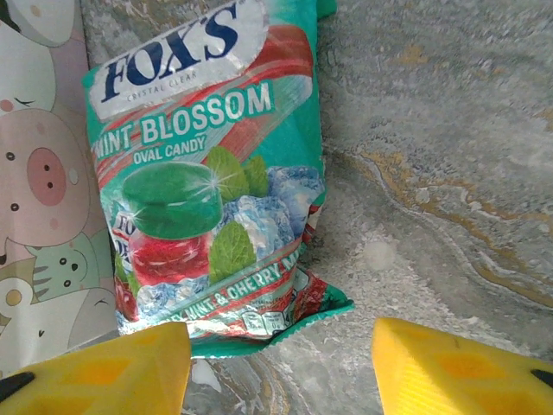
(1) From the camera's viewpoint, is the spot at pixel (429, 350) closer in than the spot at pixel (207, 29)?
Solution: yes
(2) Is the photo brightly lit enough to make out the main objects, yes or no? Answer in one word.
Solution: Yes
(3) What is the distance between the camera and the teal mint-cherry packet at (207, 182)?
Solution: About 0.125 m.
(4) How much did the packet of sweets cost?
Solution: I can't tell the price of the packet from this photo.
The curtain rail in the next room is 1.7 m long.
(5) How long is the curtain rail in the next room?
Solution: The curtain rail in the next room is 1.7 m long.
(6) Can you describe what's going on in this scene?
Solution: A teal bag of Fox's Mint Blossom oval candy lies on a grey marbled surface with brownish veins. To its left is something printed with cartoon animals, including a pink pig. Two yellow gripper fingers reach in from the bottom corners.
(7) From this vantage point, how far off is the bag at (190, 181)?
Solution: About 0.129 m from the camera.
